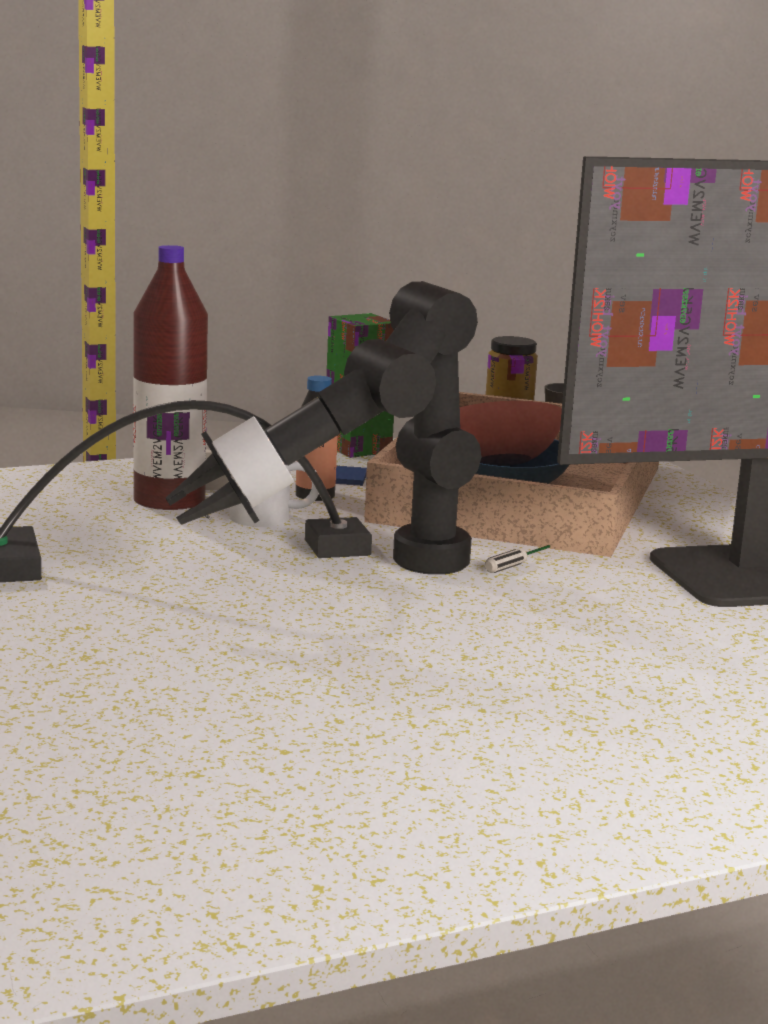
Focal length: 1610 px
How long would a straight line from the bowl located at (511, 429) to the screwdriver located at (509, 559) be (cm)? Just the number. 27
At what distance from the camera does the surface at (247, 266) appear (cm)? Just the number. 488
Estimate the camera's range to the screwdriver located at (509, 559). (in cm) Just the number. 179
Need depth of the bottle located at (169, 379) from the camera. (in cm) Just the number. 189
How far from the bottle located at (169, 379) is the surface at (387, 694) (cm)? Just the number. 60
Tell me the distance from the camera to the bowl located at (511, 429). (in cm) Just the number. 201
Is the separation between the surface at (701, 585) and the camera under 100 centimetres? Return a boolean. False
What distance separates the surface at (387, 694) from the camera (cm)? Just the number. 146
